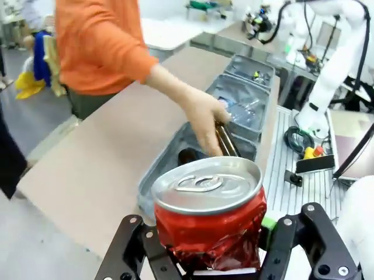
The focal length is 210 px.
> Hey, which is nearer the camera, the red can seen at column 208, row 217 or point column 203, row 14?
red can seen at column 208, row 217
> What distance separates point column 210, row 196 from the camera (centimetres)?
9.4
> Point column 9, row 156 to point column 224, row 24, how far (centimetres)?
245.9
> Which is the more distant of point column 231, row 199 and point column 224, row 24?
point column 224, row 24
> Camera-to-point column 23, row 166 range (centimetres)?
121.5
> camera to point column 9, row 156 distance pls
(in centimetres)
103.5
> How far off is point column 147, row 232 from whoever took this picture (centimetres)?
10.1
